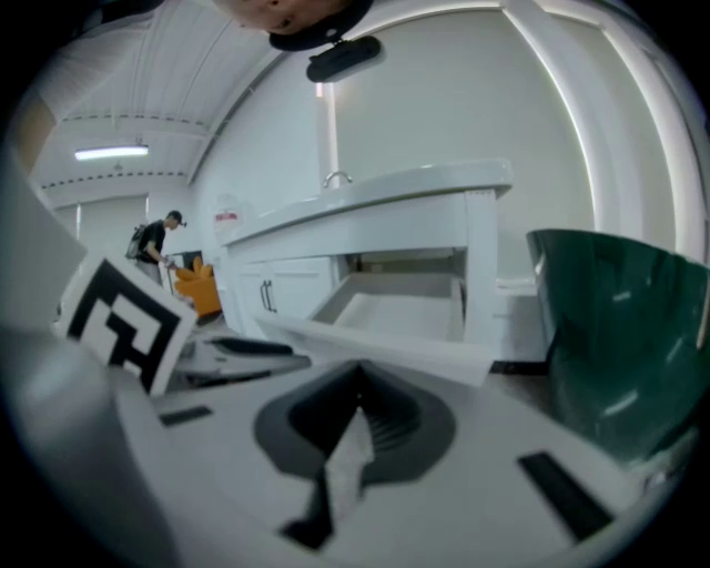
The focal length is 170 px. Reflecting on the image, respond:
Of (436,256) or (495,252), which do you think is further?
(436,256)

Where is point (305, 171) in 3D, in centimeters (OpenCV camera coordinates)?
(-33.7, -70.4, 93.7)

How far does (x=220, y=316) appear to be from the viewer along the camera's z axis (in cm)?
168.3

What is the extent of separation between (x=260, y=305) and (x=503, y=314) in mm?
1023

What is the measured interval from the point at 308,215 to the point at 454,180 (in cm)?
30.7

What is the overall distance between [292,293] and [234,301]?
3.708ft

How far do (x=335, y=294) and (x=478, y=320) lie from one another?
28.8 centimetres

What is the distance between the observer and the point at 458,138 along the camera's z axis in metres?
0.628

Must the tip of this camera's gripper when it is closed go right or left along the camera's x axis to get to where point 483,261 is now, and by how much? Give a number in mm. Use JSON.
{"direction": "right", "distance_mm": 214}

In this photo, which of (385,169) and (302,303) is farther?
(385,169)

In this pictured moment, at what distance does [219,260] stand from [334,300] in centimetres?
148.3

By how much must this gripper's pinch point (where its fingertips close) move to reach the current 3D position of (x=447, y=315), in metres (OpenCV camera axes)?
(0.182, 0.015, 0.196)

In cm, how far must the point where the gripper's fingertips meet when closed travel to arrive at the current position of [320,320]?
22.1

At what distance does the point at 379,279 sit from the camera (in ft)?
1.271

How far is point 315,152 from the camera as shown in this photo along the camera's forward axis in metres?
0.868

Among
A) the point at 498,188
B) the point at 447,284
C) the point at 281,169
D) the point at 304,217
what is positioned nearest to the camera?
the point at 498,188

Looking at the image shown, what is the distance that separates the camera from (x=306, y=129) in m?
0.863

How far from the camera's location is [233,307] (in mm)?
1256

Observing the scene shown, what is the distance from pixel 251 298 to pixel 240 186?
4.892 feet

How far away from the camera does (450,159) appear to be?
0.684 metres

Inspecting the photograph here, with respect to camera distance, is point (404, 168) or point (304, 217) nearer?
point (304, 217)

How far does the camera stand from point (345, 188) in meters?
0.315

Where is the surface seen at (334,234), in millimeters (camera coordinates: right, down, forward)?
(-54, -105, 370)

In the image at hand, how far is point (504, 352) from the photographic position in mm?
604

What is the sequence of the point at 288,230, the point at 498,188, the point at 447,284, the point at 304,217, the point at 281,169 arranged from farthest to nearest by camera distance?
1. the point at 281,169
2. the point at 288,230
3. the point at 304,217
4. the point at 447,284
5. the point at 498,188

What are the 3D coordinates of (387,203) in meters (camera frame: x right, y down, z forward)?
(0.056, -0.146, 0.296)

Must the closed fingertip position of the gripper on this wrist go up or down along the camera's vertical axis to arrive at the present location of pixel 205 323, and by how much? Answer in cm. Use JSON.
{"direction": "down", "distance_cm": 45.1}
